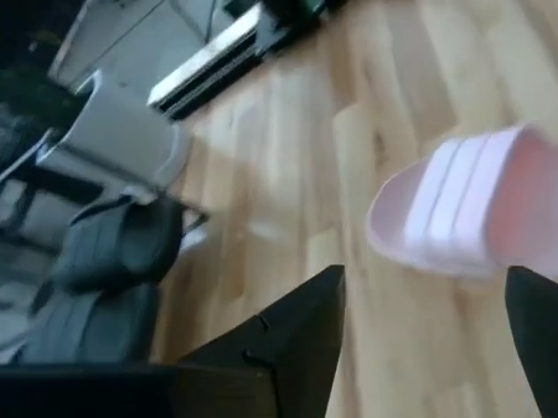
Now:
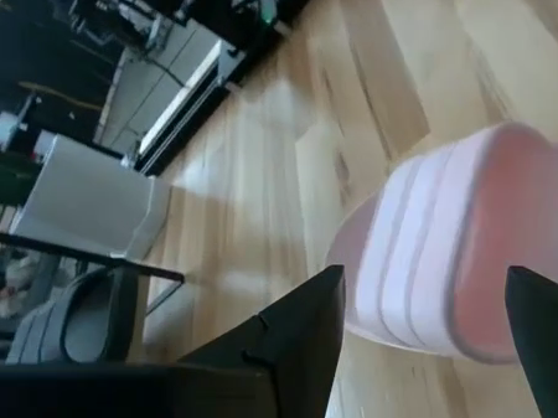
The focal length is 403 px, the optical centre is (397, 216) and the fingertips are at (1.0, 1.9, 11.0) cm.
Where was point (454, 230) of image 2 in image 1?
[487, 198]
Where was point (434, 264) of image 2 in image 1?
[471, 220]
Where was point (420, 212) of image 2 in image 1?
[462, 184]
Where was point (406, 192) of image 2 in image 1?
[448, 167]
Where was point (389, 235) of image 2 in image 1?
[435, 197]
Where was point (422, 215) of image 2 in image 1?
[463, 186]
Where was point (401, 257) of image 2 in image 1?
[443, 212]
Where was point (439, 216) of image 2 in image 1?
[474, 188]
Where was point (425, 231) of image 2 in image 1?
[463, 196]
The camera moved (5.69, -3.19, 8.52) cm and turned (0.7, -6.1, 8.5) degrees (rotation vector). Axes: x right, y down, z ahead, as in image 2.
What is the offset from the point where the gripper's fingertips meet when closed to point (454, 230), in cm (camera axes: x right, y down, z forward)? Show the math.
Same point in image 1: (487, 198)
Lens distortion: small
Corrected for the turn = (487, 198) rotated by (-0.7, 6.1, -8.5) degrees = (530, 186)
Parallax in x = 530 - 454 = 76 px
Pixels from centre = 530 - 397 = 133 px
Depth = (focal length * move right - pixels from centre * move ahead) / parallax = (403 * 5.69 - 133 * 8.52) / 76 = (2293.07 - 1133.16) / 76 = 1159.91 / 76 = 15.3 cm
Right of the camera = (x - centre x) * depth / focal length = (454 - 397) * 15.3 / 403 = 2.2 cm
Down from the camera = (y - centre y) * depth / focal length = (230 - 216) * 15.3 / 403 = 0.5 cm
From the fingertips = (right, down, depth) - fingertips = (2.2, 0.5, 15.3) - (1.0, 1.9, 11.0) = (1.2, -1.4, 4.3) cm
Between the fingers? no
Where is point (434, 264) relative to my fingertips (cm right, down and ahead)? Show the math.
Same point in image 1: (471, 220)
Lens distortion: small
Corrected for the turn = (471, 220) rotated by (-0.7, 6.1, -8.5) degrees = (516, 211)
Parallax in x = 516 - 434 = 82 px
Pixels from centre = 516 - 397 = 119 px
Depth = (focal length * move right - pixels from centre * move ahead) / parallax = (403 * 5.69 - 119 * 8.52) / 82 = (2293.07 - 1013.88) / 82 = 1279.19 / 82 = 15.6 cm
Right of the camera = (x - centre x) * depth / focal length = (434 - 397) * 15.6 / 403 = 1.4 cm
Down from the camera = (y - centre y) * depth / focal length = (264 - 216) * 15.6 / 403 = 1.9 cm
From the fingertips = (right, down, depth) - fingertips = (1.4, 1.9, 15.6) - (1.0, 1.9, 11.0) = (0.4, 0.0, 4.6) cm
Between the fingers? no
